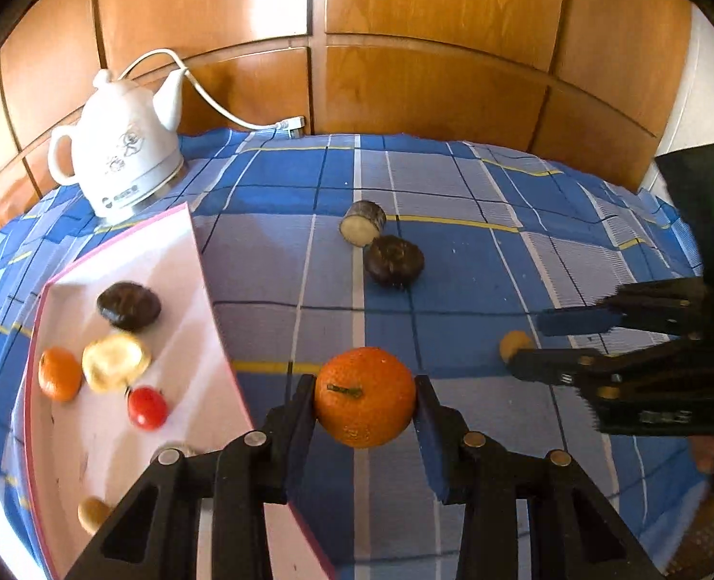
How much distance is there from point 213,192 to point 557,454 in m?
0.35

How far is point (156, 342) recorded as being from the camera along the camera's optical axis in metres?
0.17

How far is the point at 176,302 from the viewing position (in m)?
0.19

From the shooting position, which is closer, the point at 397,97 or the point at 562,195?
the point at 562,195

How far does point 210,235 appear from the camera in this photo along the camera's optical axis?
245mm

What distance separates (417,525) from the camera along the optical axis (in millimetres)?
111

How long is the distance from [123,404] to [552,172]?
58.1cm

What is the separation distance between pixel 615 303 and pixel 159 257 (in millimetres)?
352

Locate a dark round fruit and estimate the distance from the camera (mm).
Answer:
(393, 260), 203 mm

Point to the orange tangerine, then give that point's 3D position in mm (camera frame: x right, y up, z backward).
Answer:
(364,396), at (2, -35, -93)

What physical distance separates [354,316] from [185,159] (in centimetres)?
38.4

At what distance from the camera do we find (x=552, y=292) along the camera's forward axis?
0.730 ft

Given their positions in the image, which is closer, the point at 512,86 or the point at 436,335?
the point at 436,335

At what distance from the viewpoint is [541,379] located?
5.00 inches

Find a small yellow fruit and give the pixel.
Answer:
(515, 344)

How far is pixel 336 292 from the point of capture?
0.21m

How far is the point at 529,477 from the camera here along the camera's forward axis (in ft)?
0.18

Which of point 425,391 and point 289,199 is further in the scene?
point 289,199

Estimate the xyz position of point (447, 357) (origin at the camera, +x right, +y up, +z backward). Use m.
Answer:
(0.058, -0.043, -0.180)

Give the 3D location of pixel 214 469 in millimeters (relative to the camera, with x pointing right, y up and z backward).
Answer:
(-39, -48, -63)
